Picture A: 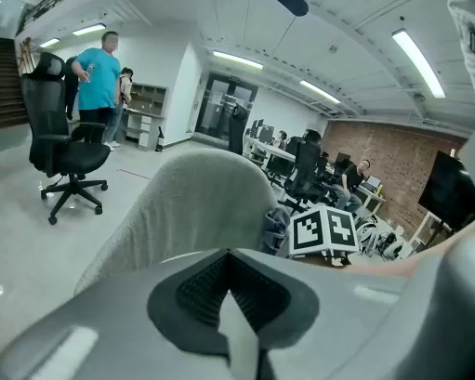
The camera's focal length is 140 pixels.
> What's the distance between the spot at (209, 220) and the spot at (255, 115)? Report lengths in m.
4.5 m
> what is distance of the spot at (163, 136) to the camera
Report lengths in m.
2.4 m
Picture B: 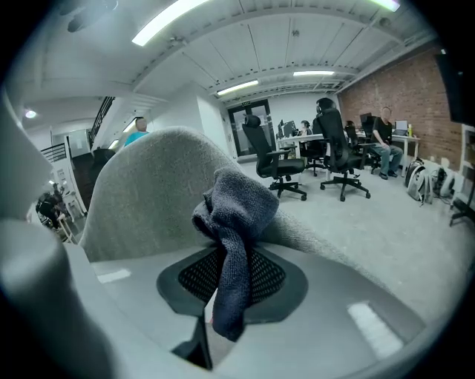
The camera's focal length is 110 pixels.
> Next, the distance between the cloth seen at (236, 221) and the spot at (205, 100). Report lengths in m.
3.6 m
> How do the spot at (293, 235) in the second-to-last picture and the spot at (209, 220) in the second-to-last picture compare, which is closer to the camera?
the spot at (293, 235) in the second-to-last picture
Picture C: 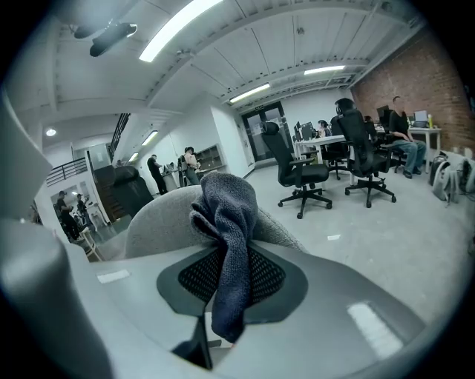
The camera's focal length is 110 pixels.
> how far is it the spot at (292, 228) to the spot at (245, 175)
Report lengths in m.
2.7 m
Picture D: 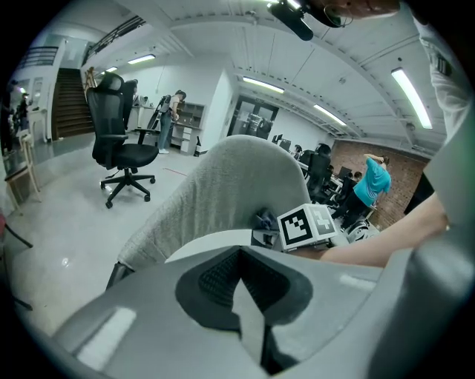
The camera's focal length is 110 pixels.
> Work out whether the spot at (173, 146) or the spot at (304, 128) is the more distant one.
the spot at (304, 128)
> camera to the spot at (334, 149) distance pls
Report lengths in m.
3.5 m
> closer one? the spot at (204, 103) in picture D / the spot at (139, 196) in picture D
the spot at (139, 196) in picture D
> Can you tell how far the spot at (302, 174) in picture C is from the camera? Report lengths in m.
1.0 m
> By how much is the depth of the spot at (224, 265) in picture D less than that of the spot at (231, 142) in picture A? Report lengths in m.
1.3 m
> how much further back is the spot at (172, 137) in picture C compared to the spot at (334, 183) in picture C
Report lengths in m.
1.8 m
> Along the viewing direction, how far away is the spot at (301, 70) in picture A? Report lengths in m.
2.5 m
